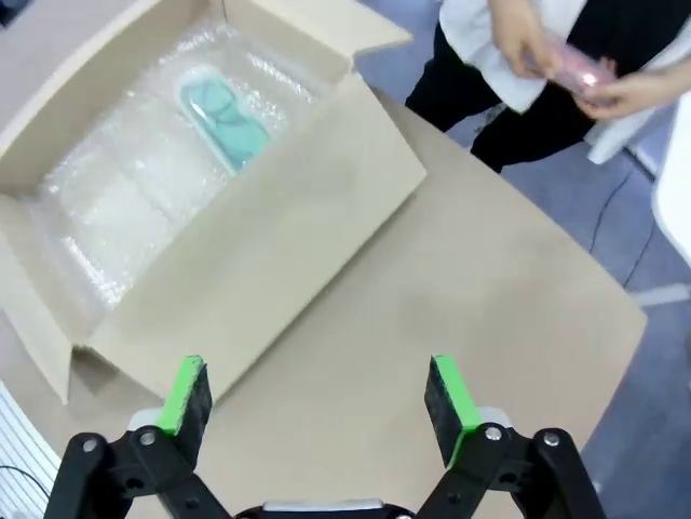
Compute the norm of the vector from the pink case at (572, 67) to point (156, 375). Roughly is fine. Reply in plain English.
distance from the pink case at (572, 67) to point (156, 375) is roughly 54 centimetres
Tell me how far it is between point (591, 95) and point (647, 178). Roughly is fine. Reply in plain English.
The distance from point (591, 95) to point (647, 178) is 150 centimetres.
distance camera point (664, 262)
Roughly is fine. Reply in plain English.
The depth of point (664, 262) is 130 centimetres.
